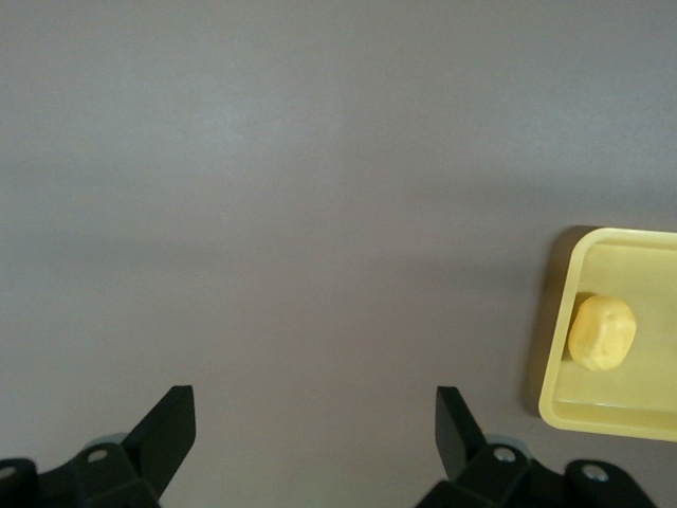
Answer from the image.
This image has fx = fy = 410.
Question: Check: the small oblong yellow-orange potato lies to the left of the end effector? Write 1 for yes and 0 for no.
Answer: 0

